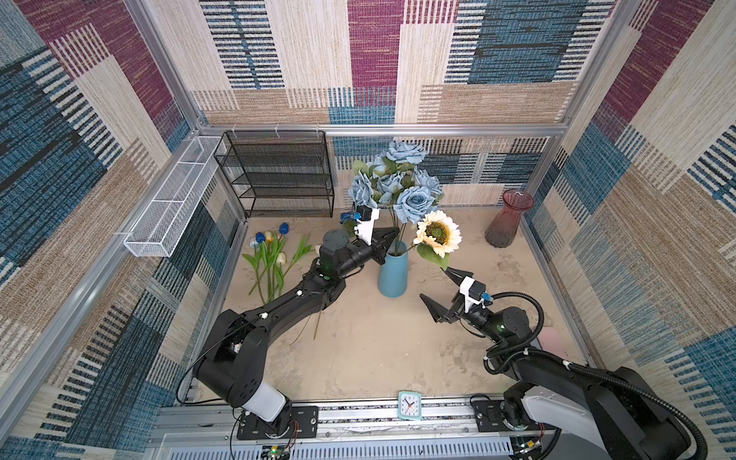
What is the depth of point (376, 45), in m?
0.79
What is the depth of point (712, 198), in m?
0.57
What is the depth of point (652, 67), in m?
0.69
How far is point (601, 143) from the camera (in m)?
0.85
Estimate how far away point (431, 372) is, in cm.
82.9
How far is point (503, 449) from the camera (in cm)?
71.0
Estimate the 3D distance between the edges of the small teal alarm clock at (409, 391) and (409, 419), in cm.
6.4
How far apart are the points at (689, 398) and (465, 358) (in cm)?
46.6
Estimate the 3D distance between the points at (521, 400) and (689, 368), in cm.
35.5
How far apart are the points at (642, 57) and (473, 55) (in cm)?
39.8
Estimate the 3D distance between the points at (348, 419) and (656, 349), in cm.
76.9
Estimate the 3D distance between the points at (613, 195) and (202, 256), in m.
1.26
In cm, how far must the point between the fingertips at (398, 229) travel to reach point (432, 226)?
16.6
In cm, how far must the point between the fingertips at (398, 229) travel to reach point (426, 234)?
16.9
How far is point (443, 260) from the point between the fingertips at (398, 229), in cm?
18.1
